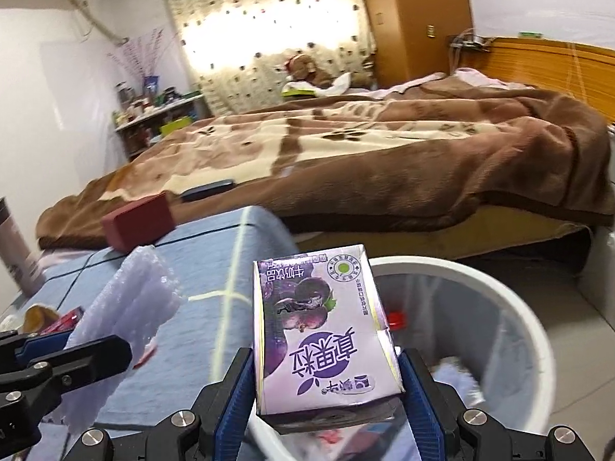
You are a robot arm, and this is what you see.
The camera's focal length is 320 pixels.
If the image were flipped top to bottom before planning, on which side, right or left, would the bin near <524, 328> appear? right
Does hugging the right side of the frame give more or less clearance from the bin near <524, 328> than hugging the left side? less
